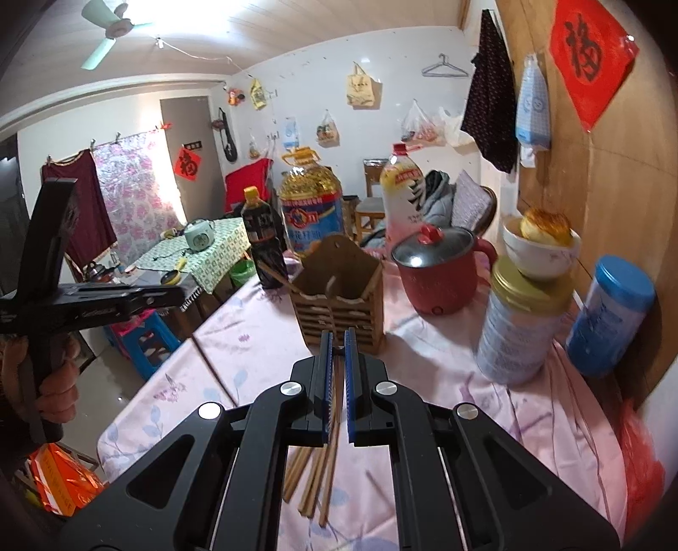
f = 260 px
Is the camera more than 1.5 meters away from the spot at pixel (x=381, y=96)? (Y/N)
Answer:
Y
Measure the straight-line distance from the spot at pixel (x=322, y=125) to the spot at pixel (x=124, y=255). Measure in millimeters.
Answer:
2353
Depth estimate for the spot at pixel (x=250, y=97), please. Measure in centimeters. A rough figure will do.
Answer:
245
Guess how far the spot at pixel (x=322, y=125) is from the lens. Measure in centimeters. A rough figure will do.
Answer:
241
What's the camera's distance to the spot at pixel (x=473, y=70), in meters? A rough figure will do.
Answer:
1.61
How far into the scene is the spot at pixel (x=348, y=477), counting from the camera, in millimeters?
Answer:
256
